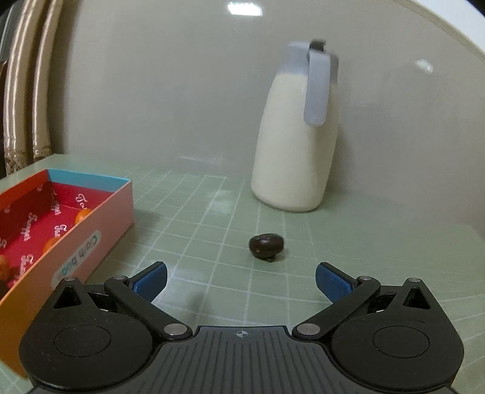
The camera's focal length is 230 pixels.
Operator: For a two-finger grasp, how wide is the small dark round fruit located at [265, 246]? Reply in plain English.
Robot: The physical width of the small dark round fruit located at [265, 246] comes out to 1.4 in.
Operator: If I'm looking through this camera, how far away is the small dark round fruit located at [265, 246]? Reply in plain English.
Robot: The distance between the lens and the small dark round fruit located at [265, 246] is 8.9 in.
